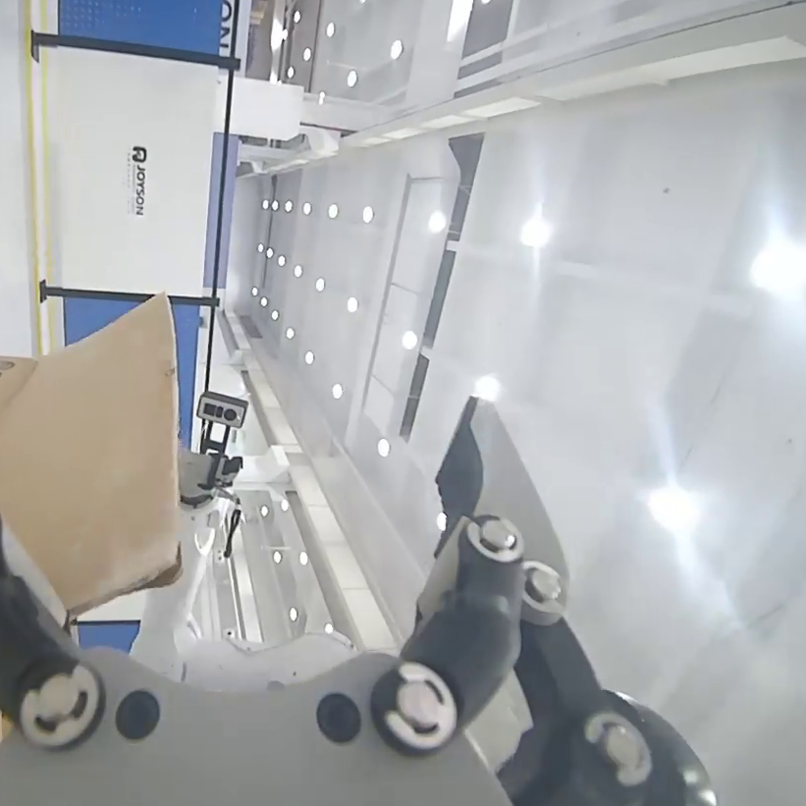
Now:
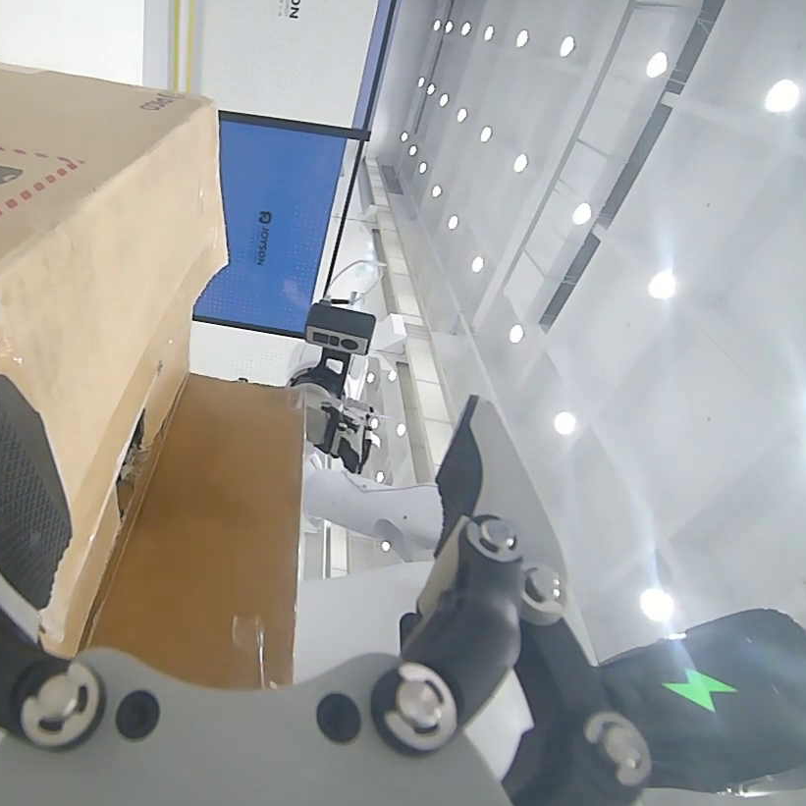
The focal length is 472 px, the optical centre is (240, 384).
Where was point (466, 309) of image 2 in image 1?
[337, 432]
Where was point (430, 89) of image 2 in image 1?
[269, 253]
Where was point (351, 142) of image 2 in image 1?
[203, 307]
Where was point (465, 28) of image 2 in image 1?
[288, 206]
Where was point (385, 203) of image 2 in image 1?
[248, 347]
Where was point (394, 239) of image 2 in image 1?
[261, 377]
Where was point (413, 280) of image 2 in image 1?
[286, 411]
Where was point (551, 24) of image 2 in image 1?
[353, 198]
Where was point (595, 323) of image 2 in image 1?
[444, 428]
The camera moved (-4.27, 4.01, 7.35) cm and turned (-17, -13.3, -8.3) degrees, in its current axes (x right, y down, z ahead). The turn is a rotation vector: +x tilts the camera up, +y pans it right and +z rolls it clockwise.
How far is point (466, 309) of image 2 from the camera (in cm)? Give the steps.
Match in image 1: (337, 432)
Lens distortion: small
Without the rotation = (337, 432) rotated by (17, 13.3, 8.3) degrees = (463, 312)
Shift in x = 463 - 466 = -3 px, too small to triangulate
Depth by eye ≈ 624.5 cm
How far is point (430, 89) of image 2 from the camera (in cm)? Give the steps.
Match in image 1: (269, 253)
Lens distortion: too large to triangulate
Depth by eye ≈ 674.2 cm
